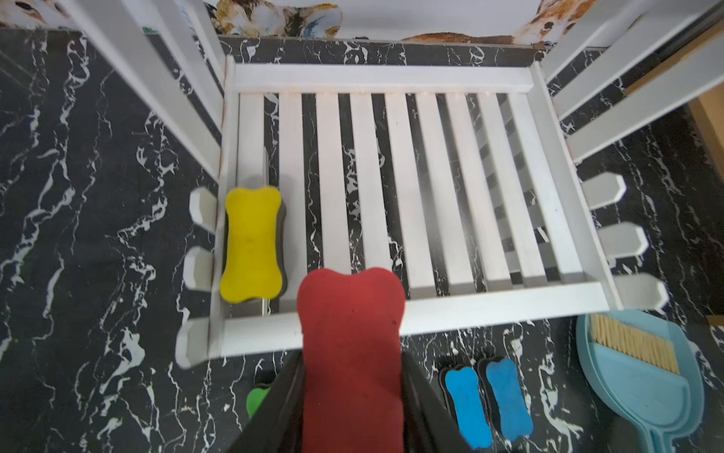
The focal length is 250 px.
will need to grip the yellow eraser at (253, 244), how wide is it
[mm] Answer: 37 millimeters
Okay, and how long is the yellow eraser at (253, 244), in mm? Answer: 68 millimeters
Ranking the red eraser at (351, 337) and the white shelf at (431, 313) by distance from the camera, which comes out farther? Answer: the white shelf
